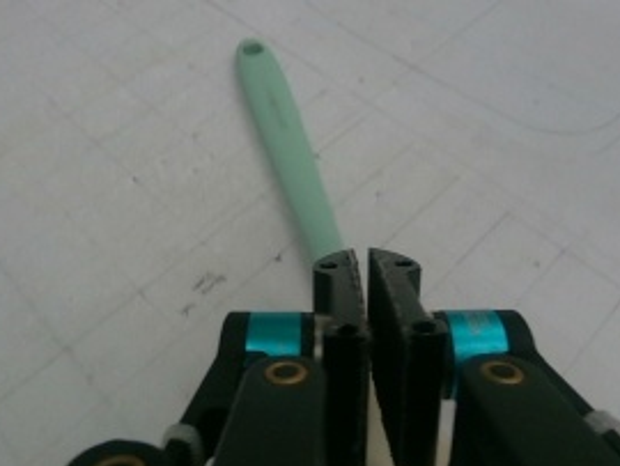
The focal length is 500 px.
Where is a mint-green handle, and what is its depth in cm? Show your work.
Pixel: (260, 74)
Edge pixels: (270, 154), (306, 140)
Apparent size = √((306 - 270)² + (154 - 140)²) = 39 px
Real size ≈ 1.3 cm
Depth = focal length × real size / apparent size = 500 × 1.3 / 39 = 16.7 cm
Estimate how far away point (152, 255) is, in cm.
14.7
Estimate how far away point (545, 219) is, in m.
0.15
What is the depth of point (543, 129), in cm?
16.7
